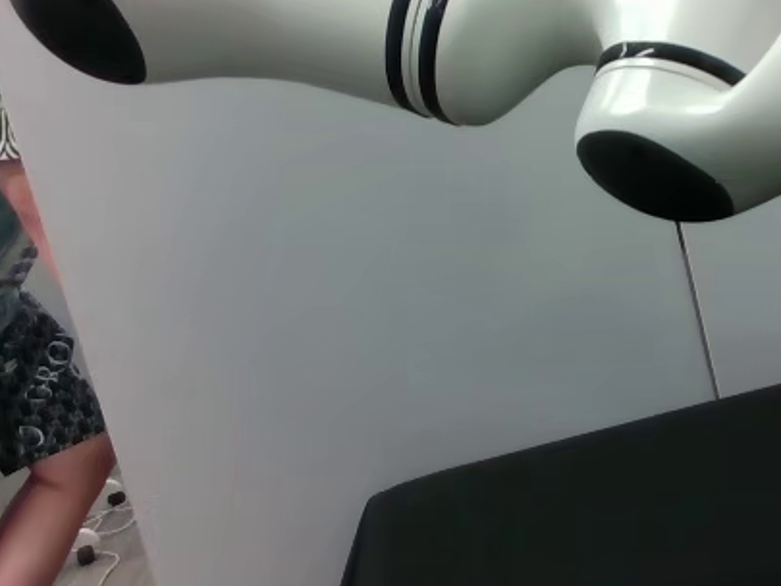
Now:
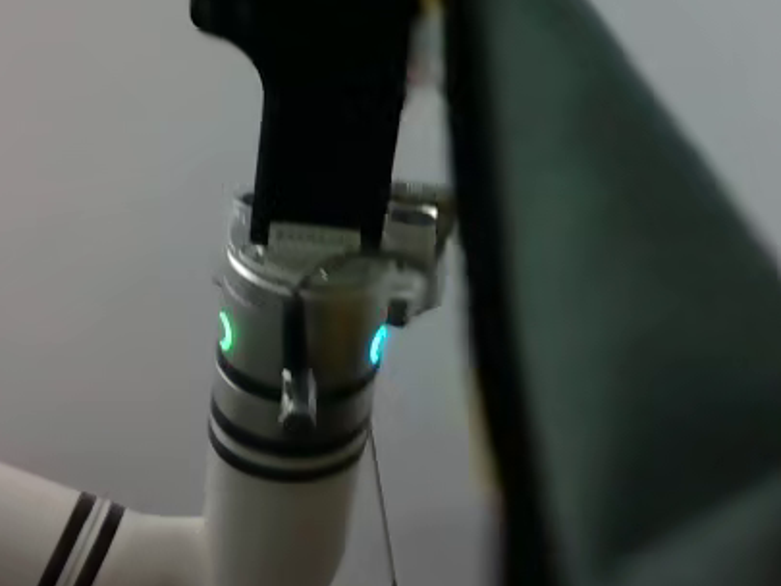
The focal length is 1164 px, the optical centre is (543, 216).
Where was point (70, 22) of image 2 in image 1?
out of view
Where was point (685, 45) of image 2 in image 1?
out of view
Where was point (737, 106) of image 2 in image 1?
out of view
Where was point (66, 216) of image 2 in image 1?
out of view
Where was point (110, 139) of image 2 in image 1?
out of view
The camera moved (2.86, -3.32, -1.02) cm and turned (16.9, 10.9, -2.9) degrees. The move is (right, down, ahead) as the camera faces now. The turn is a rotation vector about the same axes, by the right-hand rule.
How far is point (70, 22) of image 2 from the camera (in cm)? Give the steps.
Match in image 1: out of view, so can't triangulate
Depth ≈ 75.2 cm
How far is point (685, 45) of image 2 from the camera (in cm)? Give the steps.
Match in image 1: out of view, so can't triangulate
Depth ≈ 84.6 cm
